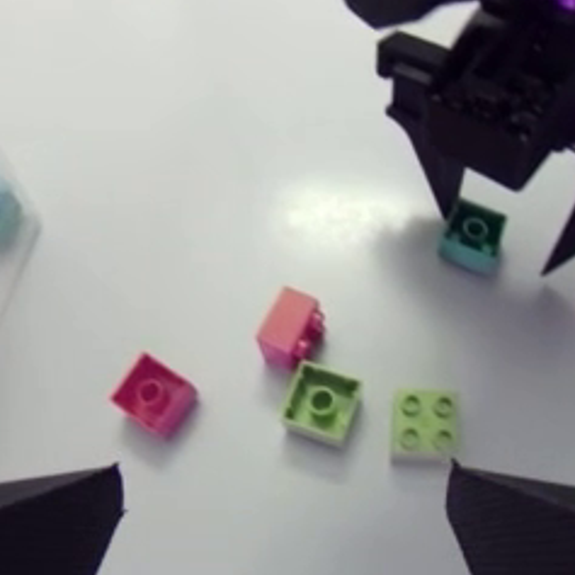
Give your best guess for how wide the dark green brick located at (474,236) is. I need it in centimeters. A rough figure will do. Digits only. 3
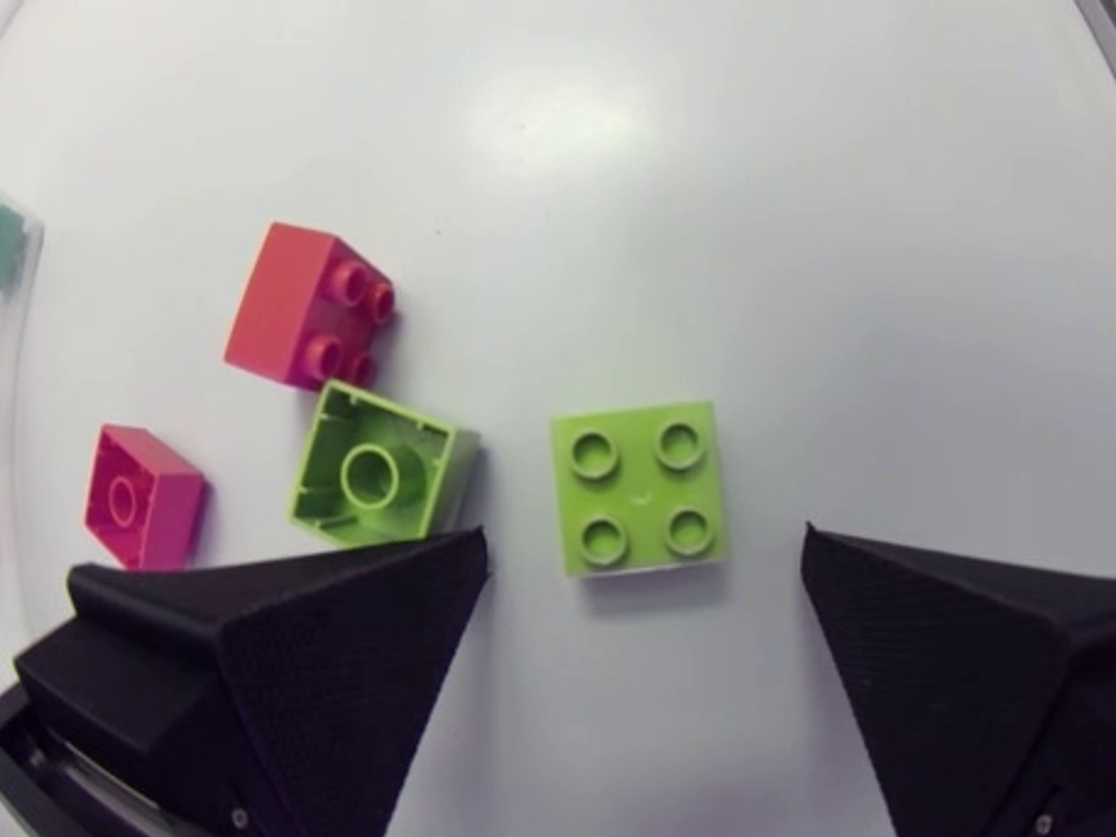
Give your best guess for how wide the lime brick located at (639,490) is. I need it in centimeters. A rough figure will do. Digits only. 3
